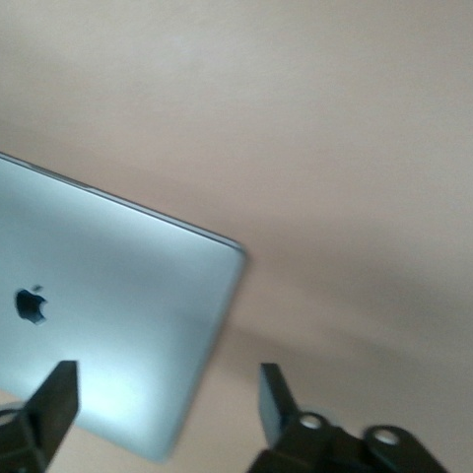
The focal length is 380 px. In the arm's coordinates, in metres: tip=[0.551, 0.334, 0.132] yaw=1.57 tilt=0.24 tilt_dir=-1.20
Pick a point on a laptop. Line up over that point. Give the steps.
Laptop: pixel (56, 296)
Going straight down, the gripper lands at: (218, 284)
Gap right in the picture ≈ -0.135 m
Gap up in the picture ≈ -0.019 m
Picture right, in the arm's axes = (cos(yaw), sin(yaw)) = (cos(1.57), sin(1.57)) = (0.001, 1.000)
Picture up, in the arm's axes = (-sin(yaw), cos(yaw)) = (-1.000, 0.001)
Move = gap right * picture right + gap up * picture up = -0.135 * (0.001, 1.000) + (-0.019) * (-1.000, 0.001) = (0.019, -0.135) m
Goal = tip + move = (0.551, 0.334) + (0.019, -0.135) = (0.570, 0.199) m
Distance to move = sqrt(0.019^2 + (-0.135)^2) = 0.136 m
Lined up to begin with (within 0.02 m)? 0.136 >= 0.02, so no
